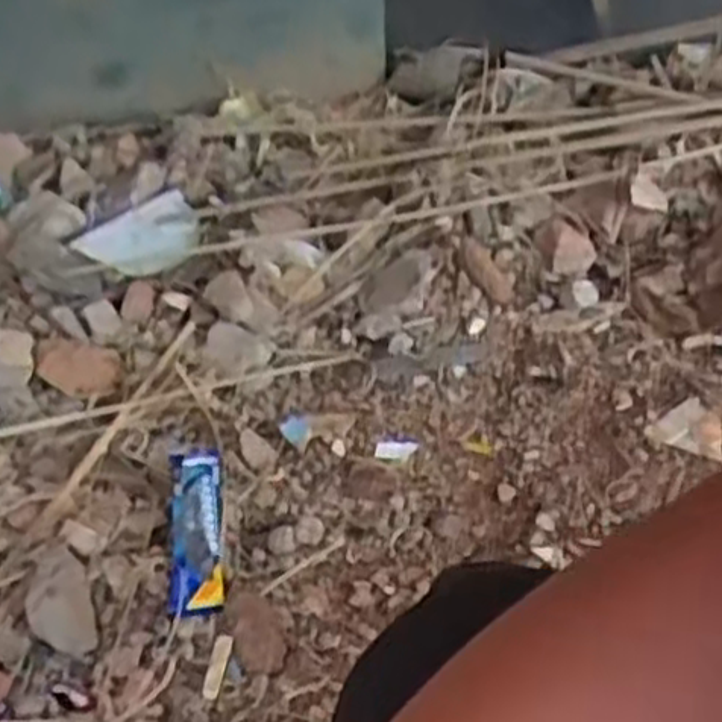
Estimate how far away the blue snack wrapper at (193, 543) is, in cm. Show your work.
Opposite edges: (197, 450), (196, 615)
True size ~ 15.4 cm
Apparent size = sqrt((197 - 196)**2 + (615 - 450)**2) = 165 px
Focal length ~ 1020 px
Depth = focal length * true size / apparent size = 1020 * 15.4 / 165 = 95.2 cm
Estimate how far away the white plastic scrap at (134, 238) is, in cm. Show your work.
Opposite edges: (70, 248), (182, 193)
True size ~ 16.4 cm
Apparent size = sqrt((182 - 70)**2 + (248 - 193)**2) = 125 px
Depth = focal length * true size / apparent size = 1020 * 16.4 / 125 = 133.8 cm
